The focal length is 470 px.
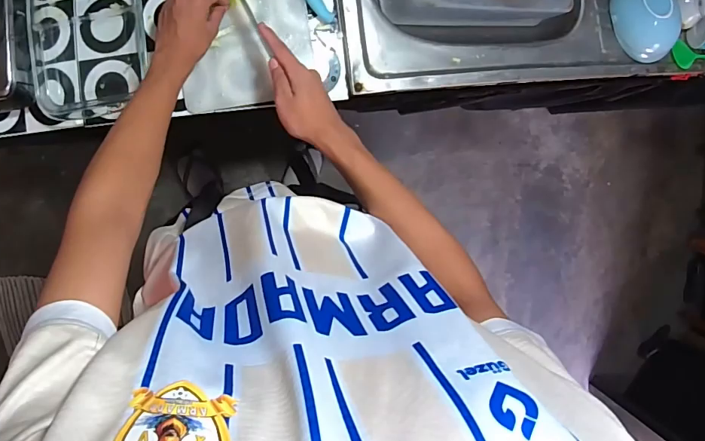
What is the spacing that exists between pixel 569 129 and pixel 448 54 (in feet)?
4.228

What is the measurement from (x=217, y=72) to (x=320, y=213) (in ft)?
0.937

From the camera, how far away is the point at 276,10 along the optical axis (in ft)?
2.051

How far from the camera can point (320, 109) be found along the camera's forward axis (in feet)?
1.814

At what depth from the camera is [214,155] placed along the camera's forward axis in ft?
4.648

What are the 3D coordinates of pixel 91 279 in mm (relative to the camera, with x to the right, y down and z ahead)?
(-196, 52, 314)

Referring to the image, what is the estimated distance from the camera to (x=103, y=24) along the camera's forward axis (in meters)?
0.557

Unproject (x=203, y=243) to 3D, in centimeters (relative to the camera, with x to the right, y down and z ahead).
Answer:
(-15.1, 2.6, 45.7)

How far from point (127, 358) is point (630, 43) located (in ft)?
3.375

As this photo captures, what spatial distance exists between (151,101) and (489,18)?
1.813ft

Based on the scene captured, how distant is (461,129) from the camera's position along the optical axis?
1628 mm

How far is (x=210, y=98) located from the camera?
629 millimetres

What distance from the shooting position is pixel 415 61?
0.702m

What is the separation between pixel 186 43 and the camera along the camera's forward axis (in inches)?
20.48

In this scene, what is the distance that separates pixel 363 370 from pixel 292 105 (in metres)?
0.356

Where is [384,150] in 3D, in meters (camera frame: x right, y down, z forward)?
(0.114, -0.245, 1.637)

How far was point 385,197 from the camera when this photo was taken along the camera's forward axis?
0.519m
